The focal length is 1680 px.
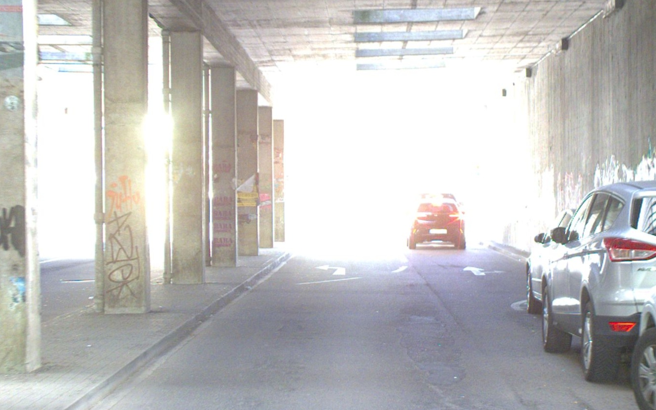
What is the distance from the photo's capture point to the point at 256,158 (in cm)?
4158

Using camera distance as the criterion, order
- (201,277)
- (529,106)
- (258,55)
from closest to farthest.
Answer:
(201,277), (258,55), (529,106)

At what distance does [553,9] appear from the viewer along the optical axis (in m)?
30.7

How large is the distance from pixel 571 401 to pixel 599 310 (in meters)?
1.45

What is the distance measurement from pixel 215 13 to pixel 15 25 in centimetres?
1391

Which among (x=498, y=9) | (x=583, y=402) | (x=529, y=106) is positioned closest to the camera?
(x=583, y=402)

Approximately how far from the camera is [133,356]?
1496cm

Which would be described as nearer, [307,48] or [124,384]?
[124,384]

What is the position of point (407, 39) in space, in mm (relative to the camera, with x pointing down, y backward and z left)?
(-3536, -36132, -1707)

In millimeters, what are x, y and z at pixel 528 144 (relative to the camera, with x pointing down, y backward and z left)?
(-1838, -51026, -6069)

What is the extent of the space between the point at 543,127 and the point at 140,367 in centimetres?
3309

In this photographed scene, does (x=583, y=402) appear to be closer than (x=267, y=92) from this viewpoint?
Yes

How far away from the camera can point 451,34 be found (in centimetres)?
3613

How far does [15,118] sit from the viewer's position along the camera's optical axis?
13214 mm

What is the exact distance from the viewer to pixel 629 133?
30.0 meters

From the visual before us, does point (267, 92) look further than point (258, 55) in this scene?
Yes

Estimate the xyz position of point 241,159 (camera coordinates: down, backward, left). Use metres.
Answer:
(-0.92, -34.53, 1.77)

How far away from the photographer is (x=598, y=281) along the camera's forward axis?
552 inches

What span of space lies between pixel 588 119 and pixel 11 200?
24.2 metres

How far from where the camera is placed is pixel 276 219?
48.7 metres

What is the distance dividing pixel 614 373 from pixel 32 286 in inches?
186

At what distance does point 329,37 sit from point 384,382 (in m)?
21.1

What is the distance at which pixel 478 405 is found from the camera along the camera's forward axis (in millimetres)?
12654
